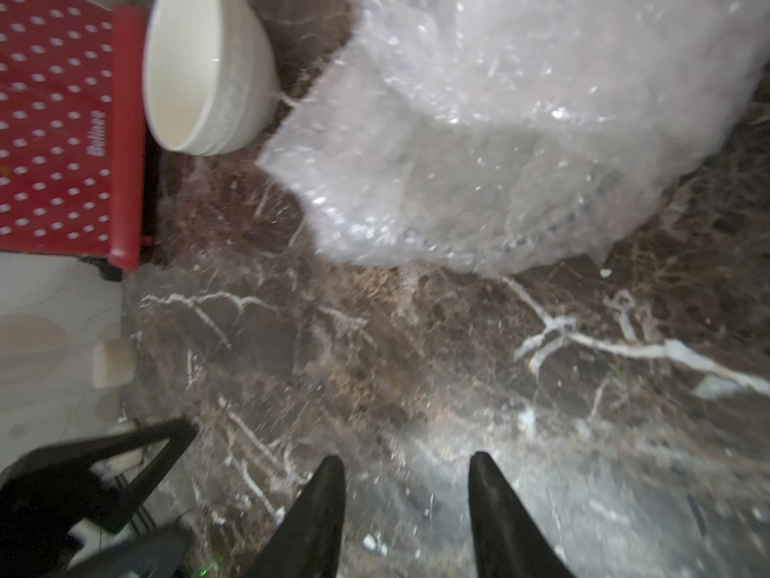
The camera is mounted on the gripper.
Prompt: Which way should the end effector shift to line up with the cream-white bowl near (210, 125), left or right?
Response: Left, as far as I can tell.

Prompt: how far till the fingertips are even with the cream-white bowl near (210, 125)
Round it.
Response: Close to 0.17m.

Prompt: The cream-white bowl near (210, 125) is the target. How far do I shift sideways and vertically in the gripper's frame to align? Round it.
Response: The gripper should go 0.13m left and 0.08m up.

